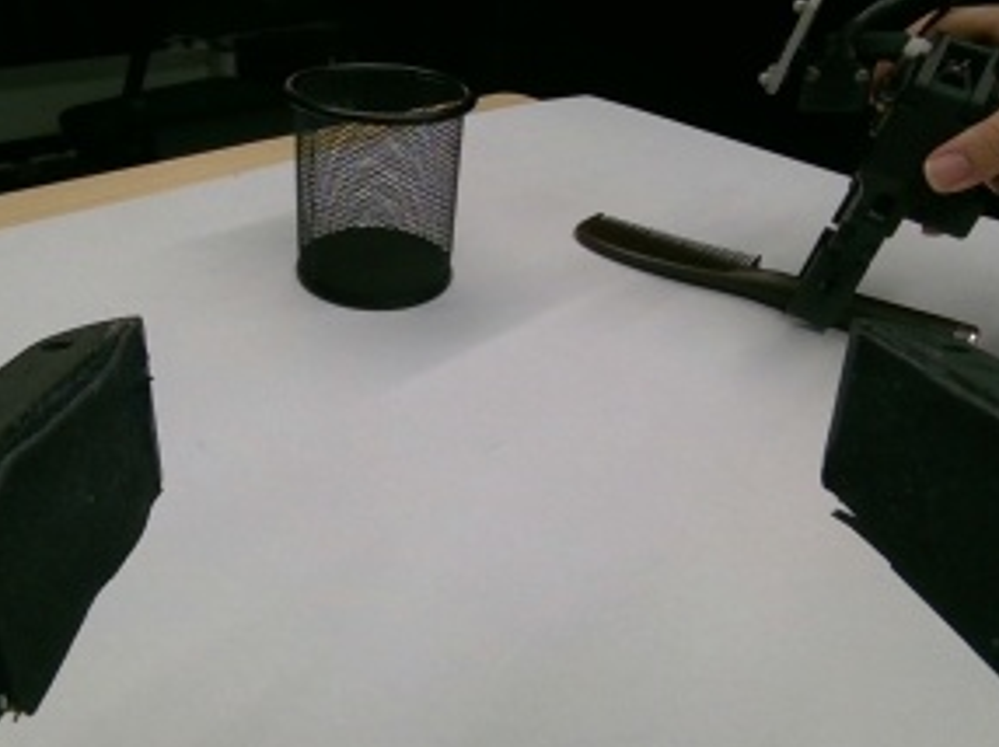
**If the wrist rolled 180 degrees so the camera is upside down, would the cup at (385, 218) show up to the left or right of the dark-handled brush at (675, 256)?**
right

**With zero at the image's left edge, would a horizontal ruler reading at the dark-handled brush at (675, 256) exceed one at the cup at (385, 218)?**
yes

